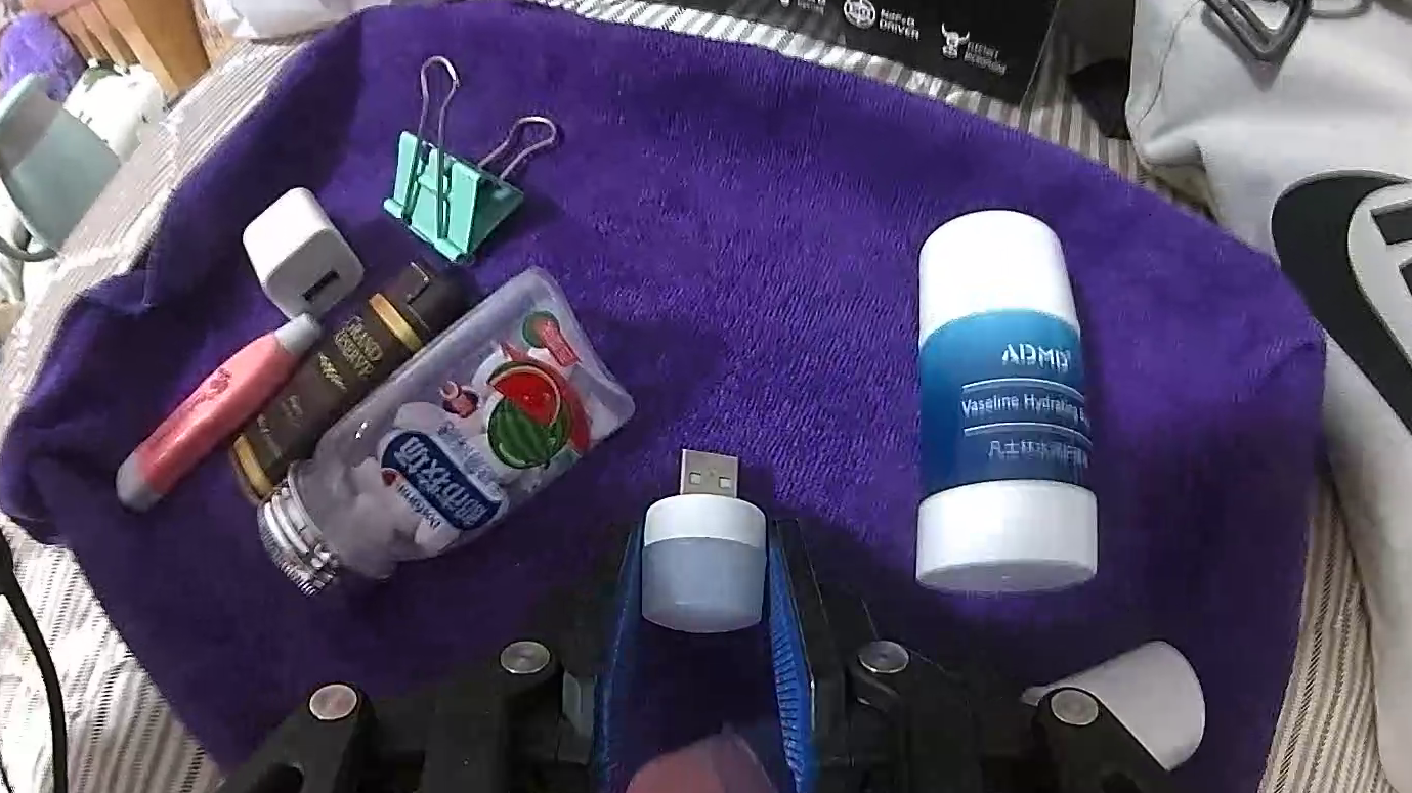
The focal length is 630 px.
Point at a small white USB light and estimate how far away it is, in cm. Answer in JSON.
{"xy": [699, 568], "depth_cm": 10.4}
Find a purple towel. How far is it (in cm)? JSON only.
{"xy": [774, 215], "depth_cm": 16.2}
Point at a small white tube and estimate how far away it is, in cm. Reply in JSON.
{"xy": [1165, 703], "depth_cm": 8.0}
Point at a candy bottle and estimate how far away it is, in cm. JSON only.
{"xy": [477, 430], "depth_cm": 11.2}
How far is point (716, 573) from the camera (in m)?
0.104
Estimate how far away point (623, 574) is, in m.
0.100
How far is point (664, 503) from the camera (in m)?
0.111
